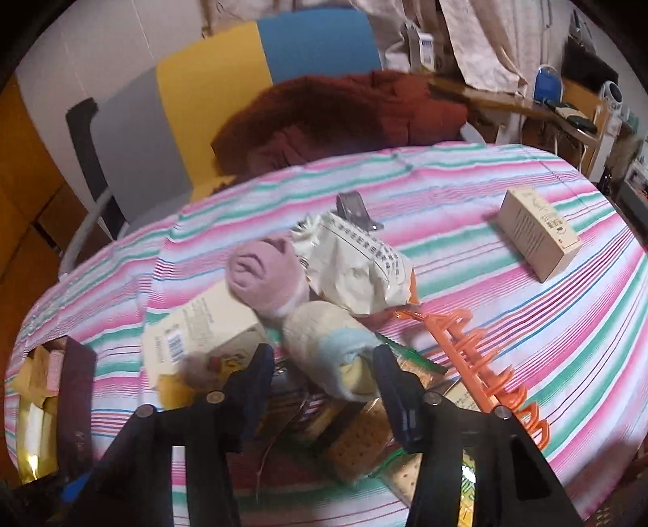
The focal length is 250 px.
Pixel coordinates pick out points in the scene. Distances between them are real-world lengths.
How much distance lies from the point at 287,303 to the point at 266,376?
0.202 ft

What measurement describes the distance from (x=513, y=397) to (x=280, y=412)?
158mm

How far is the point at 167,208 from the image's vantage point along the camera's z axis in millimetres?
760

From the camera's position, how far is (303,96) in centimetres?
43.4

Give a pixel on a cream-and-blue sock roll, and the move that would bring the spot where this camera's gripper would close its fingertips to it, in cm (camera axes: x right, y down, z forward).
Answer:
(336,349), offset (0.5, -0.6, -1.7)

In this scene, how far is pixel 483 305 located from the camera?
0.19m

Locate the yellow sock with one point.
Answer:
(178,385)

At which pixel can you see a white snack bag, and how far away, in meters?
(357, 264), 0.159 meters

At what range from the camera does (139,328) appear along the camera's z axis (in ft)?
0.77

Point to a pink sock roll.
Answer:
(263, 276)

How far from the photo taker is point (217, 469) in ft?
0.15

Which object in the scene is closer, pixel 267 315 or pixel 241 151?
pixel 267 315

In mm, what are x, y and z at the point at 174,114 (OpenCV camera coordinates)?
(-497, -570, 581)

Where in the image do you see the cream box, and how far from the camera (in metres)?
(203, 328), 0.157 metres

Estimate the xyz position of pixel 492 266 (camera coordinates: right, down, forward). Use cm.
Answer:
(17.1, -1.8, 20.9)

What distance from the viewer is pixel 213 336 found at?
15.3 cm

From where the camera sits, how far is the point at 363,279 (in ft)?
0.51

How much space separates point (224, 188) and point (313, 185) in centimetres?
34.6

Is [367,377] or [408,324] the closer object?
[367,377]

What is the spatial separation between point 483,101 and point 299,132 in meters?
0.61

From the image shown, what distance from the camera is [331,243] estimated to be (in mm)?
170

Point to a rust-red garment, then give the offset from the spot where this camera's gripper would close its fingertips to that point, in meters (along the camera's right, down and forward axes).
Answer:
[344,118], offset (0.043, -0.367, 0.288)

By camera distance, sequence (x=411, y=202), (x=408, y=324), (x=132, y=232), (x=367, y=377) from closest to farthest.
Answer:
(x=367, y=377)
(x=408, y=324)
(x=411, y=202)
(x=132, y=232)
